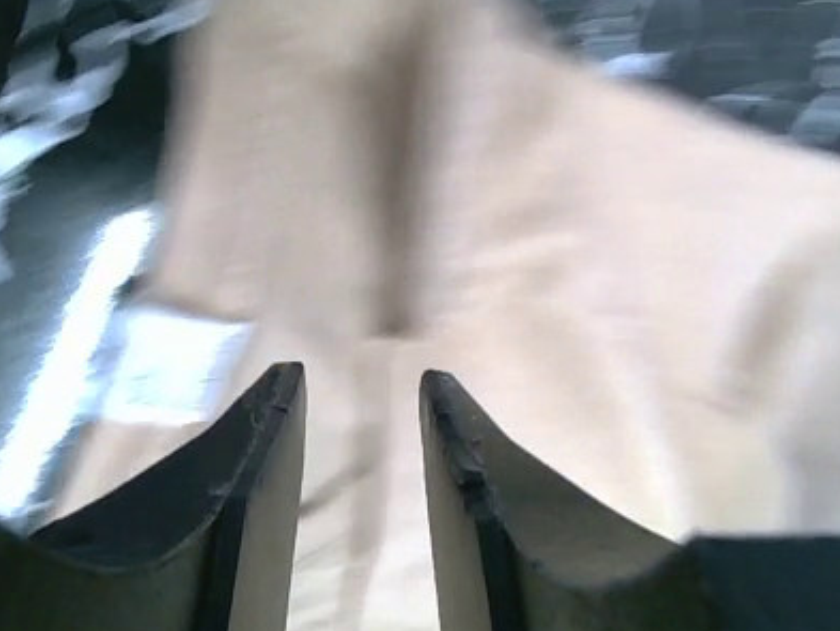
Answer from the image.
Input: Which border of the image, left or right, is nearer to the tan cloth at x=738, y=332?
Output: right
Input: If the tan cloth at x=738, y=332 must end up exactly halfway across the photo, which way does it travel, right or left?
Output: left
